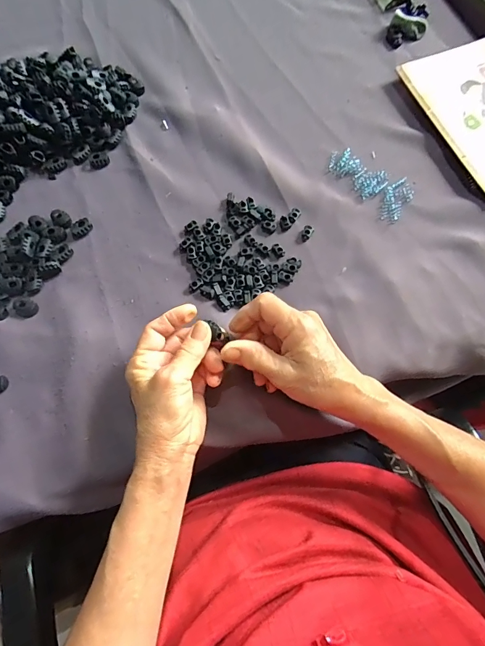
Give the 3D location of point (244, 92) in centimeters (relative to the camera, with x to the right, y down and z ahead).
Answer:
(0.3, -28.5, 45.9)

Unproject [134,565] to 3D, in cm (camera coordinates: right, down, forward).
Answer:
(-7.3, 16.5, 25.4)

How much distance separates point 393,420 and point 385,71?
0.435 meters

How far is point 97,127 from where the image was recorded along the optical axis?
16.84 inches

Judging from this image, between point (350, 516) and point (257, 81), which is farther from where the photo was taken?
point (257, 81)

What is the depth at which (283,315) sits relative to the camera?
0.290m

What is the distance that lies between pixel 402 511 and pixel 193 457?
0.662 feet

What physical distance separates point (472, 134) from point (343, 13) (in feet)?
0.845

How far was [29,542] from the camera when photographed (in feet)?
1.110

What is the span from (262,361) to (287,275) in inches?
4.56

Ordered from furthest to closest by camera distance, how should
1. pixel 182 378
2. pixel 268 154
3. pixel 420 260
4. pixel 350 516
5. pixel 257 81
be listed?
pixel 257 81 → pixel 268 154 → pixel 420 260 → pixel 350 516 → pixel 182 378

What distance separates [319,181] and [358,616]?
38.7cm

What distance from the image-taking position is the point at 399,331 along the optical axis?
1.149 ft

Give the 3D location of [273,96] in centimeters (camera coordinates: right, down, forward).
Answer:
(3.8, -27.8, 45.7)

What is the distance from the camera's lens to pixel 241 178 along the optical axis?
1.350ft

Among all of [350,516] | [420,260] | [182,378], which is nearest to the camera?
[182,378]

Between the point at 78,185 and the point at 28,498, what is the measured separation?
319mm

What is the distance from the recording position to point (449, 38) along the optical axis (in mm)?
485

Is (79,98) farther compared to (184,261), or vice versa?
(79,98)

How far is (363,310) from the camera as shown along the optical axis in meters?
0.354

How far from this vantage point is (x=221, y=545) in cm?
29.5

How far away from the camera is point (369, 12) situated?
0.504 metres

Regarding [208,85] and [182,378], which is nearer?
[182,378]
